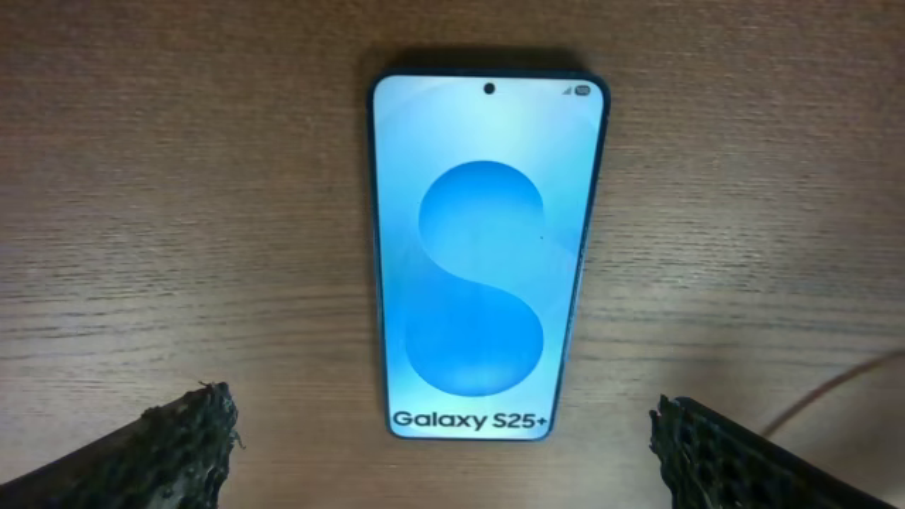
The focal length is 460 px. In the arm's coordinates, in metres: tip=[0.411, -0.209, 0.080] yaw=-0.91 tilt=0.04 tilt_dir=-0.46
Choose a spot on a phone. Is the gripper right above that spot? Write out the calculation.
Phone: at (488, 136)
Going straight down, the gripper lands at: (443, 256)
Offset right in the image ≈ 0.015 m
Offset up in the image ≈ 0.043 m
Image right, in the arm's axes = (cos(yaw), sin(yaw)) = (cos(-0.91), sin(-0.91)) = (0.614, -0.790)
Image up, in the arm's axes = (-sin(yaw), cos(yaw)) = (0.790, 0.614)
Move = offset right × image right + offset up × image up = 0.015 × (0.614, -0.790) + 0.043 × (0.790, 0.614) = (0.043, 0.015) m
New position = tip + move = (0.411, -0.209) + (0.043, 0.015) = (0.454, -0.194) m
Distance to move = √(0.043² + 0.015²) = 0.046 m
Lined up (within 0.02 m)? 0.046 ≥ 0.02, so no
